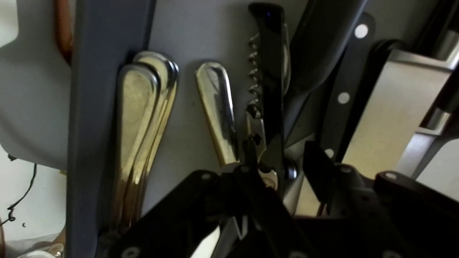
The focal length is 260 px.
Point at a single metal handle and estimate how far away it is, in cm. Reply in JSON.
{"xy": [216, 107], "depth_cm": 16.9}
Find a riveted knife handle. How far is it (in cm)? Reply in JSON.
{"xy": [344, 90], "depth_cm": 16.1}
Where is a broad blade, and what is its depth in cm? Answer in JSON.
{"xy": [387, 115], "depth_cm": 16.2}
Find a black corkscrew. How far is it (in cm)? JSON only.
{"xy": [271, 82], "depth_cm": 15.3}
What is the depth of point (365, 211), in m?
0.090
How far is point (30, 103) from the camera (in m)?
0.169
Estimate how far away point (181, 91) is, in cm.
17.1
